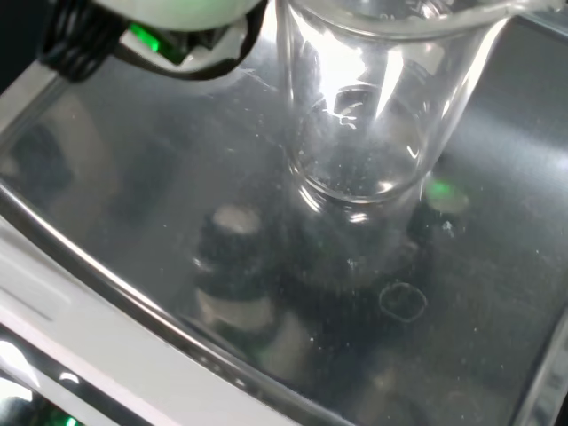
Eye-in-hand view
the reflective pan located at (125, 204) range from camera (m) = 0.167
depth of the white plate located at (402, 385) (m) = Can't see any white plate
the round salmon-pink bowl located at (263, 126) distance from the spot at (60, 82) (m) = No round salmon-pink bowl in view
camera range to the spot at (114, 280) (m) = 0.155
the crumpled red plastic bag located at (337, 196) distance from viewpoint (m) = Not in frame
